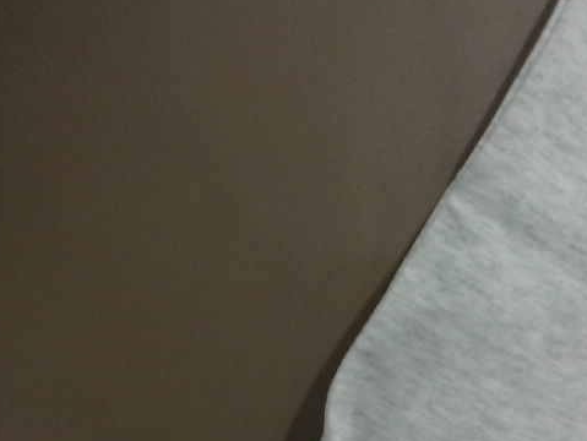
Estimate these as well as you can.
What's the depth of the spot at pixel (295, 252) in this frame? about 6.0 inches
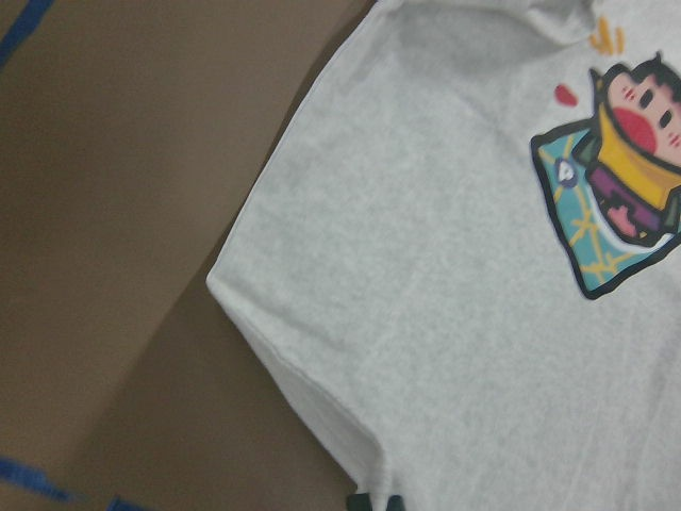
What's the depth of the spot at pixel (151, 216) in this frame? about 11.0 inches
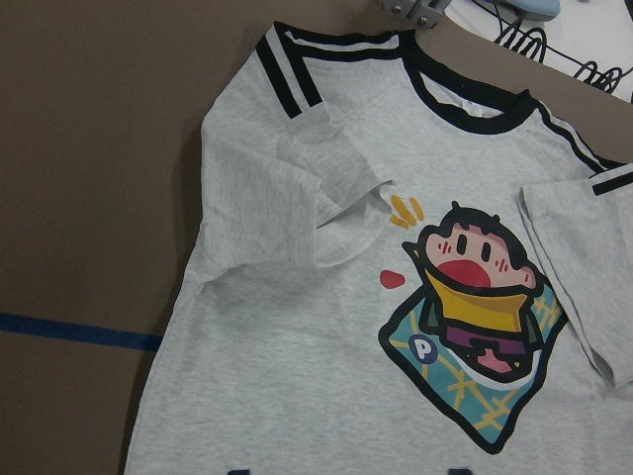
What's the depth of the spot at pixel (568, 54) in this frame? about 31.0 inches
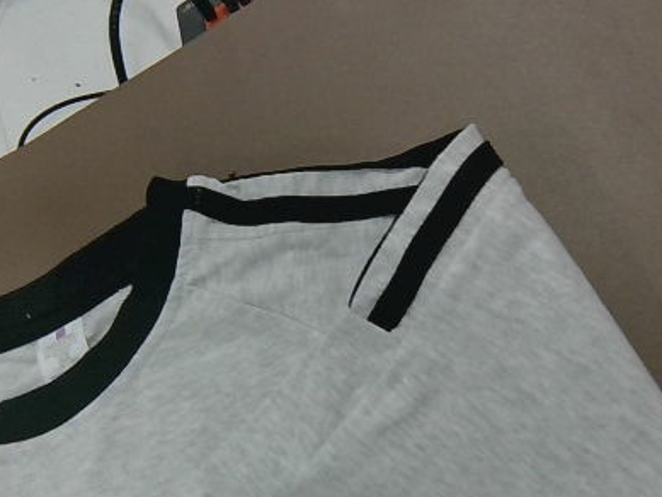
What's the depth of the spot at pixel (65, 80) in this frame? about 22.4 inches
